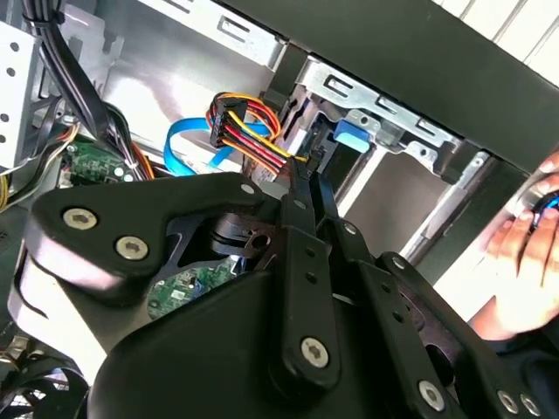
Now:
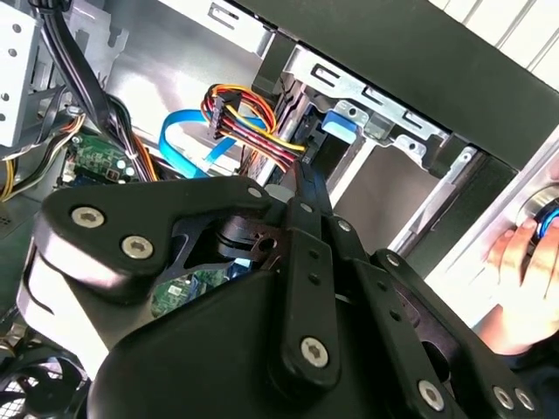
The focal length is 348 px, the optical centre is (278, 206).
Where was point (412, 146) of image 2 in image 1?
[423, 152]
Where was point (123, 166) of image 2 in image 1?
[121, 173]
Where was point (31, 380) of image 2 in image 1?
[36, 392]
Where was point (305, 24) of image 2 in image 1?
[318, 36]
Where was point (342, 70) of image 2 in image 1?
[355, 80]
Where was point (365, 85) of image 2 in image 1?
[378, 95]
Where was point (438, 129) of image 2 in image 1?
[451, 136]
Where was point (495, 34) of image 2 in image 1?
[493, 28]
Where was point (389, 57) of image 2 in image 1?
[403, 66]
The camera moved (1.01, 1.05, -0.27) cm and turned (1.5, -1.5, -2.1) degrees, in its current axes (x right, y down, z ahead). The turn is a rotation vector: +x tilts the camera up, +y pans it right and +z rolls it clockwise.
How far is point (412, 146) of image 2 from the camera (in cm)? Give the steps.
In image 1: (423, 152)
Lens distortion: small
With the camera's turn undone = (423, 152) rotated by (-1.5, 1.5, 2.1) degrees = (435, 166)
Shift in x = 435 - 412 = 23 px
Pixels from centre = 435 - 278 = 157 px
Depth = (focal length · move right - pixels from centre · move ahead) / shift = (348 · 1.01 - 157 · (-0.27)) / 23 = (351.48 - (-42.39)) / 23 = 393.87 / 23 = 17.1 cm
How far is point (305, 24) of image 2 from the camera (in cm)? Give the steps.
In image 1: (318, 36)
Lens distortion: small
With the camera's turn undone = (318, 36) rotated by (-1.5, 1.5, 2.1) degrees = (333, 48)
Shift in x = 333 - 305 = 28 px
Pixels from centre = 333 - 278 = 55 px
Depth = (focal length · move right - pixels from centre · move ahead) / shift = (348 · 1.01 - 55 · (-0.27)) / 28 = (351.48 - (-14.85)) / 28 = 366.33 / 28 = 13.1 cm
